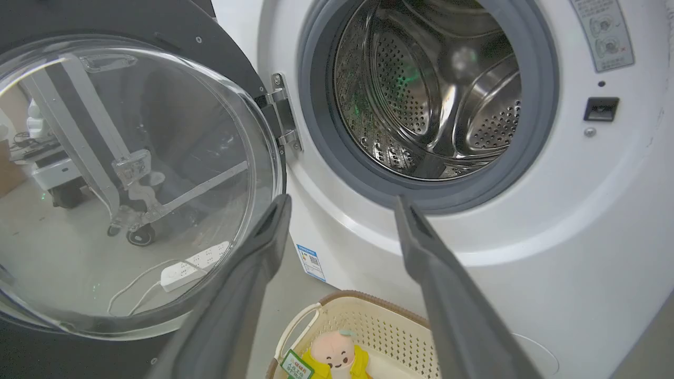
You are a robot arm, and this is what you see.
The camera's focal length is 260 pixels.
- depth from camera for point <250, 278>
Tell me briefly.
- 7.5 centimeters from the camera.
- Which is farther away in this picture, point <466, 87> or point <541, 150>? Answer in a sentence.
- Point <466, 87> is the more distant one.
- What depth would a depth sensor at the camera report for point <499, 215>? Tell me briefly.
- Close to 32.6 centimeters.
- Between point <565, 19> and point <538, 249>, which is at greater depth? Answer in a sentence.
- That's point <538, 249>.
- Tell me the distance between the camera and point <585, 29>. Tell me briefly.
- Roughly 19.9 centimeters from the viewpoint.
